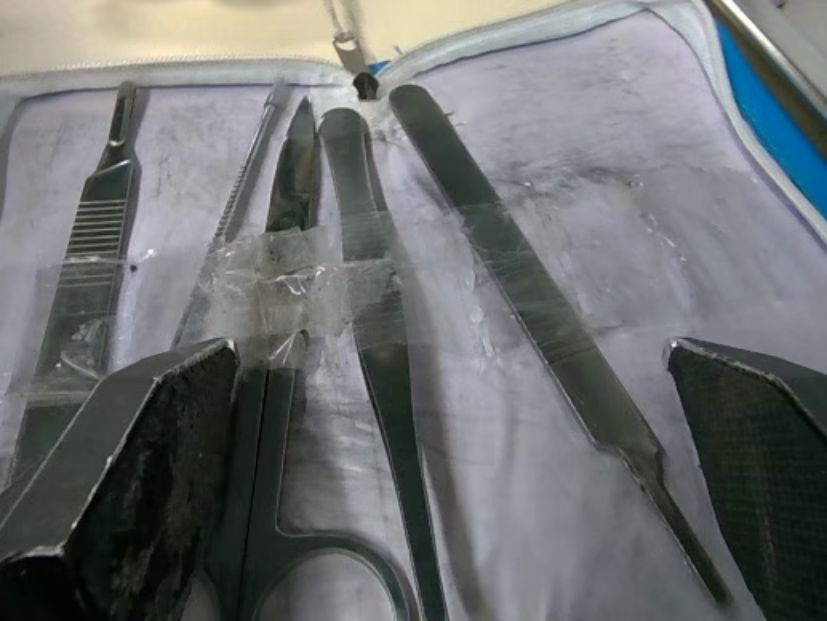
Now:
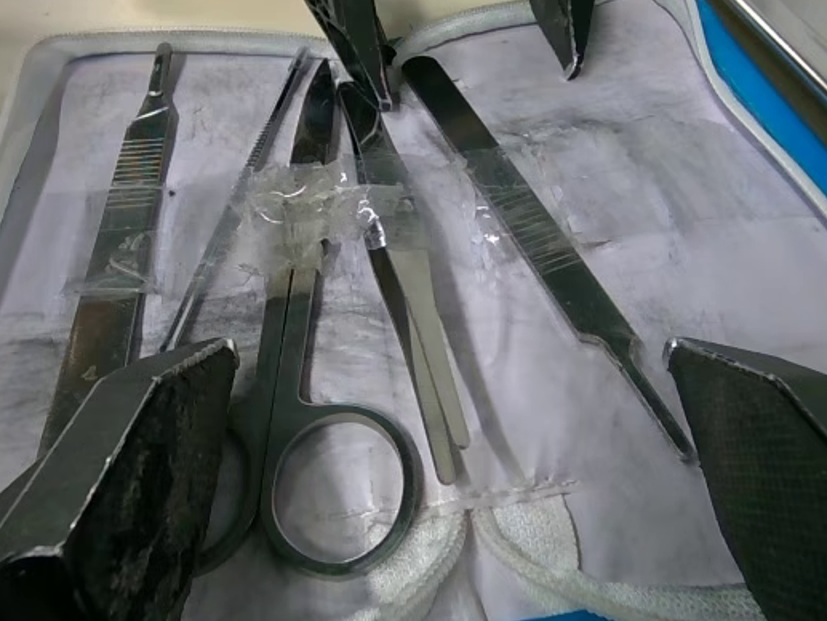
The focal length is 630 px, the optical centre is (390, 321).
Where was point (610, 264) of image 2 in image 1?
[626, 352]
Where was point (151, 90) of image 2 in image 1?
[111, 139]
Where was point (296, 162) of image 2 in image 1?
[272, 227]
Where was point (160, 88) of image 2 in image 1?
[122, 137]
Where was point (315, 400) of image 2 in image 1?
[296, 529]
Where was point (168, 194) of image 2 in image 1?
[130, 269]
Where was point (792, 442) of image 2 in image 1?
on the gripper
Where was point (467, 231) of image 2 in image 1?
[466, 307]
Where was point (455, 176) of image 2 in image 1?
[450, 237]
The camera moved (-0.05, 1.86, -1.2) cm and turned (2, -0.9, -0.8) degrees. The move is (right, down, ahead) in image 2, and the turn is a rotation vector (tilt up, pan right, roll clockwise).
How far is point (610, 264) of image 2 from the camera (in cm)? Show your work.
Match in image 1: (626, 352)
Lens distortion: small
With the camera's turn undone = (626, 352) rotated by (-2, 0.9, 0.8) degrees = (637, 378)
Parallax in y = 378 - 264 = 114 px
Pixels from centre = 378 - 321 = 57 px
Depth = (focal length * move down - pixels from centre * move ahead) / parallax = (630 * 1.86 - 57 * (-1.2)) / 114 = (1171.8 - (-68.4)) / 114 = 1240.2 / 114 = 10.9 cm
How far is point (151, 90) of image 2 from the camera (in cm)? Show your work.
Match in image 1: (111, 139)
Lens distortion: small
With the camera's turn undone = (111, 139) rotated by (-2, 0.9, 0.8) degrees = (128, 160)
Parallax in y = 160 - 90 = 70 px
Pixels from centre = 160 - 321 = -161 px
Depth = (focal length * move down - pixels from centre * move ahead) / parallax = (630 * 1.86 - (-161) * (-1.2)) / 70 = (1171.8 - 193.2) / 70 = 978.6 / 70 = 14.0 cm
